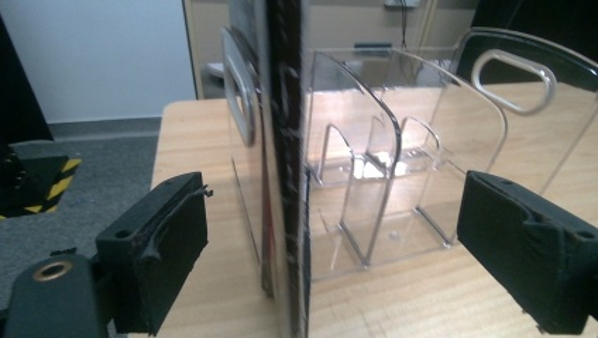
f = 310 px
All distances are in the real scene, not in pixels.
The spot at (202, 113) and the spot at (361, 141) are 11.2 inches apart.
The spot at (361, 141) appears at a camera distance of 8.3 inches.
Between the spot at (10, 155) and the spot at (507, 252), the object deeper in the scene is the spot at (10, 155).
